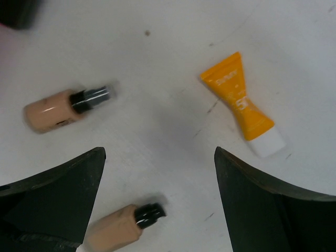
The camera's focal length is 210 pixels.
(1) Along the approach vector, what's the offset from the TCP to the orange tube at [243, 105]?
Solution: Something like 67 mm.
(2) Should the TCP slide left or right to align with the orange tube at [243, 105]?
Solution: I'm going with right.
